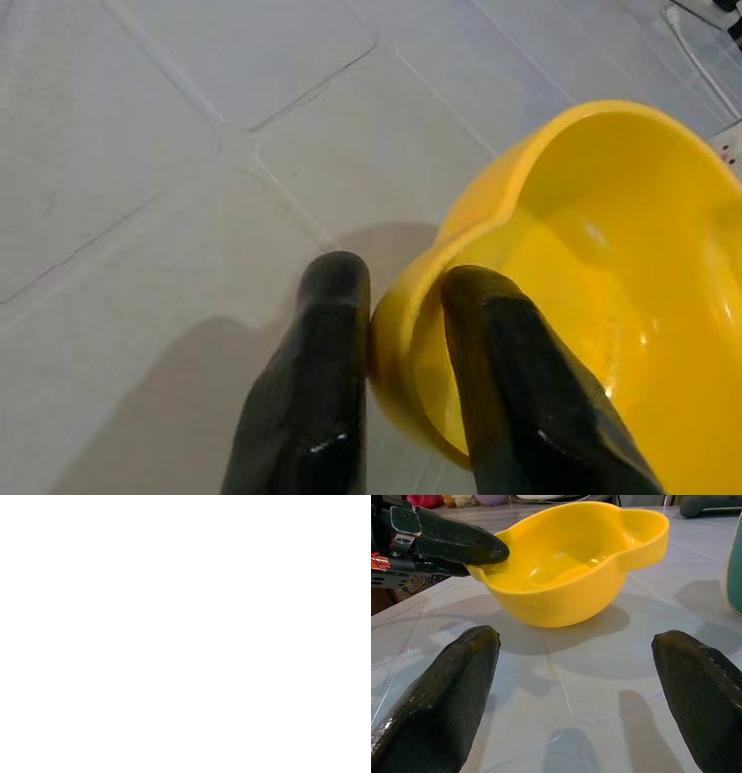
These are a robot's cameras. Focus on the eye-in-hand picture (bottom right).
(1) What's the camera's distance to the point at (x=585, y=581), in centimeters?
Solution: 13.7 cm
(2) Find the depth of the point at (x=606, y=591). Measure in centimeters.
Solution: 15.4 cm
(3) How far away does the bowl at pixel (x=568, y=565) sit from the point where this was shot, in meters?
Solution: 0.222 m
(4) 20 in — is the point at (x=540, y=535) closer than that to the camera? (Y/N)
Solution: Y
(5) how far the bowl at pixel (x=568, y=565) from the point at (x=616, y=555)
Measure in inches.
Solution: 3.5 in
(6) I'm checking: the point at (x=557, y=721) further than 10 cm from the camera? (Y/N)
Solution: Y
